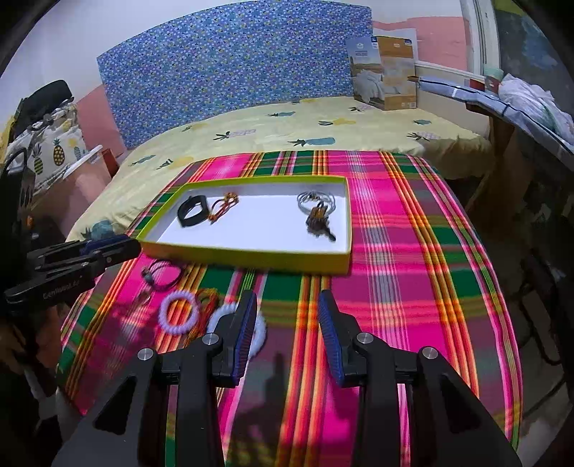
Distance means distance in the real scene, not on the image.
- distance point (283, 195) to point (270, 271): 14.4 cm
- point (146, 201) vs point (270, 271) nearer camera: Point (270, 271)
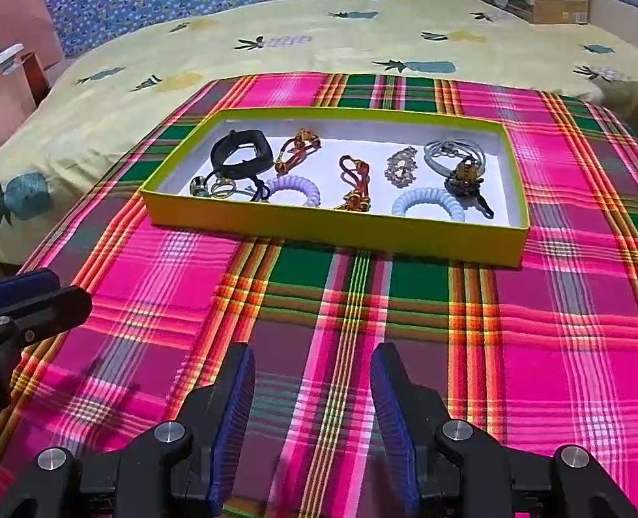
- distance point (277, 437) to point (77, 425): 11.7 cm
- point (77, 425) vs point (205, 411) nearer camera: Point (205, 411)
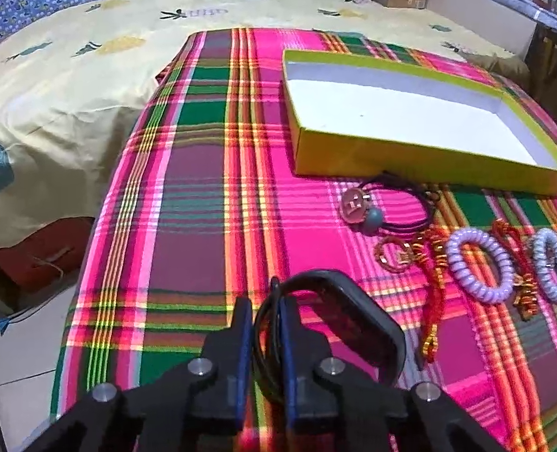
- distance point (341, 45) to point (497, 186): 29.2 cm
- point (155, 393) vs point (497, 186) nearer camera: Point (155, 393)
